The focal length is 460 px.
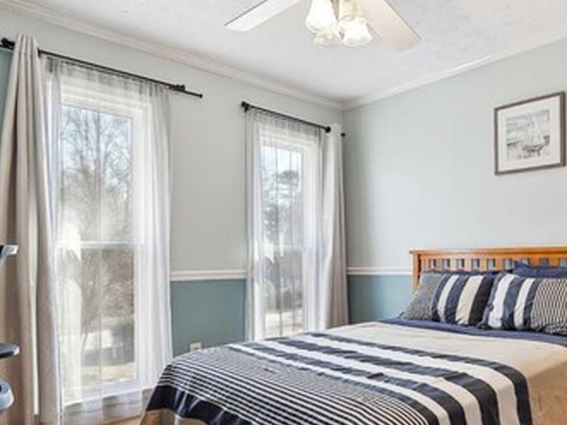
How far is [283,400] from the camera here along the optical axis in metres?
1.49

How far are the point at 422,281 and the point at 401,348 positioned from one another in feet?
3.75

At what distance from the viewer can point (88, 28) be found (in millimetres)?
3238

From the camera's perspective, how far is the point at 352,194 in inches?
172

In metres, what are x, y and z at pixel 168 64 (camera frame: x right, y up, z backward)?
(-0.76, 1.01, -3.55)

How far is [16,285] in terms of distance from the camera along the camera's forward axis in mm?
2755

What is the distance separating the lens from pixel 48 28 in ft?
10.3

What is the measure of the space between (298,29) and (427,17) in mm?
806

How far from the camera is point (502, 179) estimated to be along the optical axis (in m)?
3.15

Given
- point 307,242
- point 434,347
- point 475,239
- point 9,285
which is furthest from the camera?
point 307,242

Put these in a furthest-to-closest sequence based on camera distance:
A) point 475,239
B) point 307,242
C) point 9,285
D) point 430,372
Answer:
point 307,242
point 475,239
point 9,285
point 430,372

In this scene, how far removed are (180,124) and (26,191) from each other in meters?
1.12

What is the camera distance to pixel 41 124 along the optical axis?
293cm

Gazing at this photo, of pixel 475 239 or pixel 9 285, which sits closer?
pixel 9 285

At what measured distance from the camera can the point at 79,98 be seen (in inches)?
125

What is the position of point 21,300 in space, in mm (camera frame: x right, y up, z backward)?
(-1393, -500, -2725)

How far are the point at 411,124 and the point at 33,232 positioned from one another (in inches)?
110

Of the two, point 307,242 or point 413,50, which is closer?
point 413,50

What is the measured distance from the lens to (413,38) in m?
2.25

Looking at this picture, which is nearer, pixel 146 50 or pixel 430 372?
pixel 430 372

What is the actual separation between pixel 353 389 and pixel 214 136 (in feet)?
8.59

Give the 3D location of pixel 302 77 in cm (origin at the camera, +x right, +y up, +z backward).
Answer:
(19, 106, -391)

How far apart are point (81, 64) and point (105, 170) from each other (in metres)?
0.63
